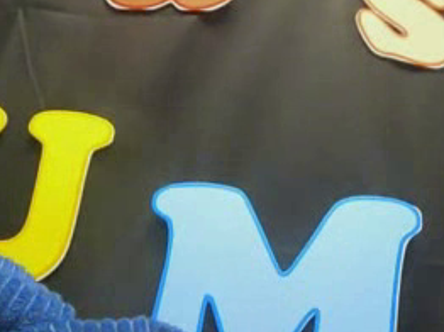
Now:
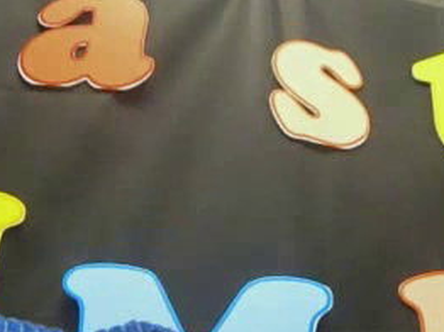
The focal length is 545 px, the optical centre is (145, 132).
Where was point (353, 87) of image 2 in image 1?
[440, 7]
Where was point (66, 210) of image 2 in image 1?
[154, 131]
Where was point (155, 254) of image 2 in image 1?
[243, 173]
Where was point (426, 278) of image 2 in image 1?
out of view
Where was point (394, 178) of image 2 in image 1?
out of view
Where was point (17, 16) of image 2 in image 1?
out of view
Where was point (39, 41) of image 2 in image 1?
out of view
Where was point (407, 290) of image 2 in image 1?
out of view
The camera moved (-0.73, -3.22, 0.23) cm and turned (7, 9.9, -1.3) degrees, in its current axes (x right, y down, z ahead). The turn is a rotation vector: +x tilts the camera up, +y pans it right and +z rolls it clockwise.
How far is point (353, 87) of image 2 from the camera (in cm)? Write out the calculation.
Same point in image 1: (440, 7)
Lens distortion: too large to triangulate
Depth ≈ 84.8 cm
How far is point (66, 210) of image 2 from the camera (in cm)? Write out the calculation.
Same point in image 1: (154, 131)
Lens distortion: too large to triangulate
Depth ≈ 70.3 cm
